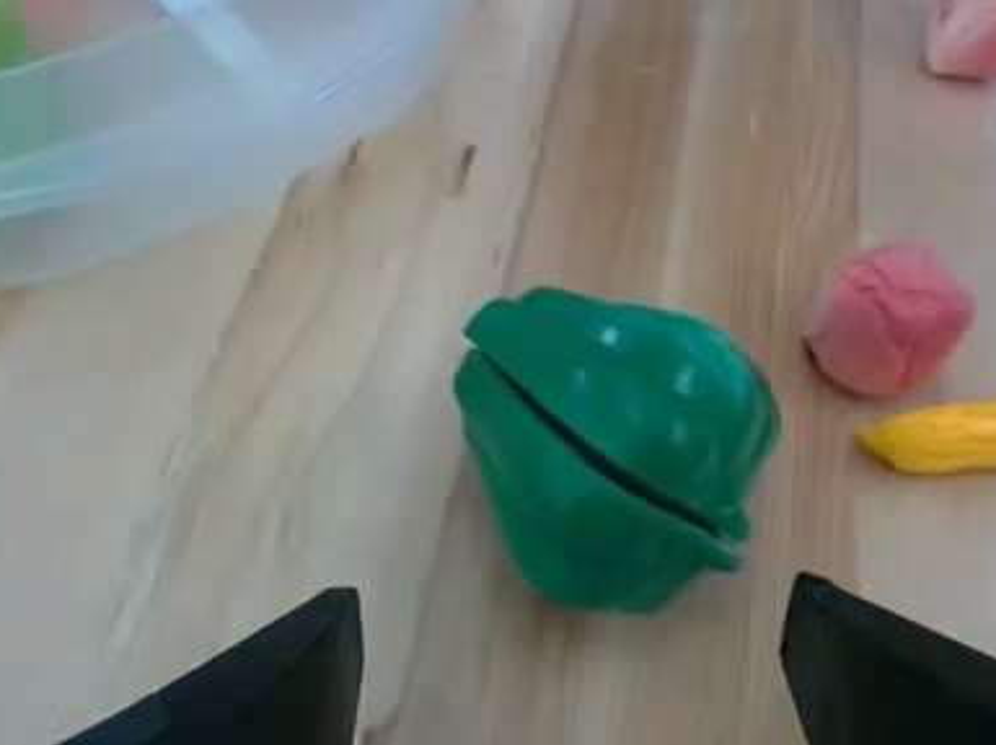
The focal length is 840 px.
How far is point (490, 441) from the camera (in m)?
0.133
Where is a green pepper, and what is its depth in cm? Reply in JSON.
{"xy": [617, 446], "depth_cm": 11.9}
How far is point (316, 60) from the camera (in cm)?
20.5
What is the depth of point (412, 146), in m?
0.197
